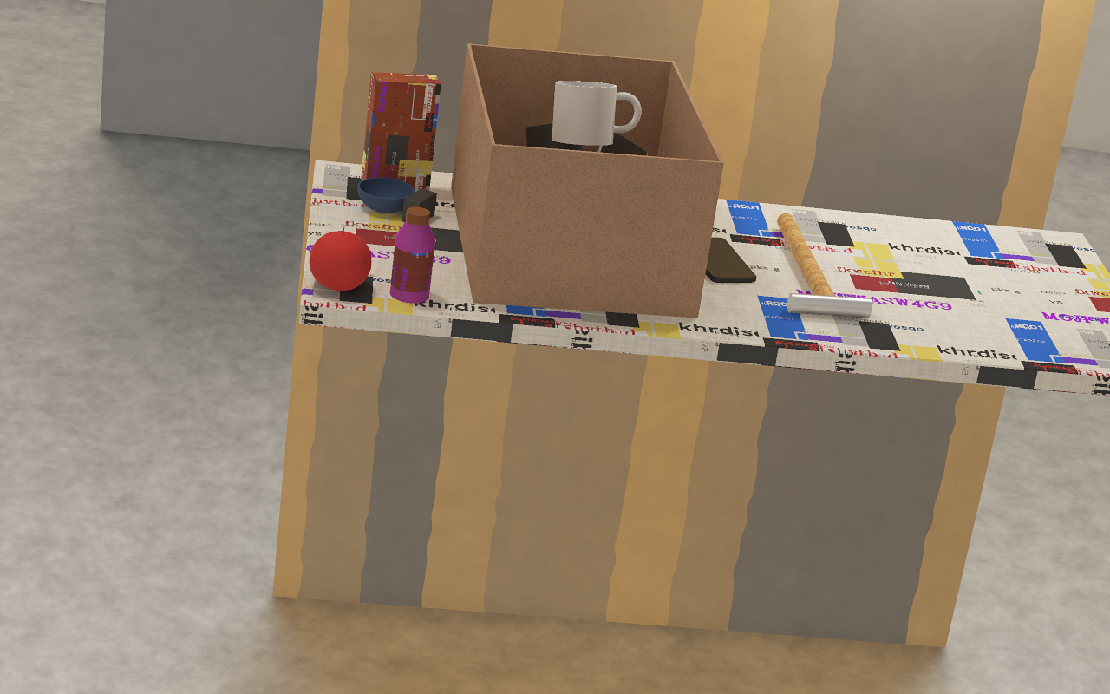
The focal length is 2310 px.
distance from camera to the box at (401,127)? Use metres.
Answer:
3.26
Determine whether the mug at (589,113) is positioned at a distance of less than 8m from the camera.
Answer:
yep
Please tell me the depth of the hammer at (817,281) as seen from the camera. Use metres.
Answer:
3.16
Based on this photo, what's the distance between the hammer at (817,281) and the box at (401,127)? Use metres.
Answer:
0.62
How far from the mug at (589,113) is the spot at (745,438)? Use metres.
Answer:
0.93
